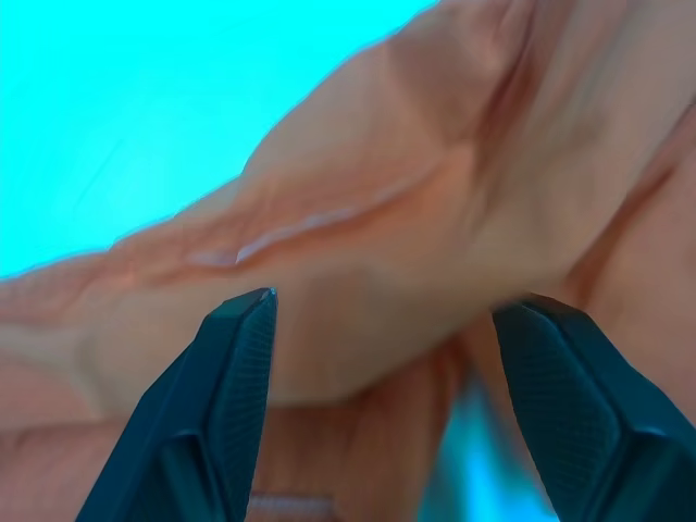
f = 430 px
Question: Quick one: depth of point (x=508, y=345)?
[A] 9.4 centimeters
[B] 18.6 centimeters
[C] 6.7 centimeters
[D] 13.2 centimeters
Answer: A

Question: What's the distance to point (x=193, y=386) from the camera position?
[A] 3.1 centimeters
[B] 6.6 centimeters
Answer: B

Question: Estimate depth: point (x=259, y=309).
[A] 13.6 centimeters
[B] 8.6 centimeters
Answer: B

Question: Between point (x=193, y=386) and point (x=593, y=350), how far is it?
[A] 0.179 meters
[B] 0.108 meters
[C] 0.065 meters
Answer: C

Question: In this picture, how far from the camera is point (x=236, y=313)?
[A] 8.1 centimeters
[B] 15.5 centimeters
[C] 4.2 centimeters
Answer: A

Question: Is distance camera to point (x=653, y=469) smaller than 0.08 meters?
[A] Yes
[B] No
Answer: A

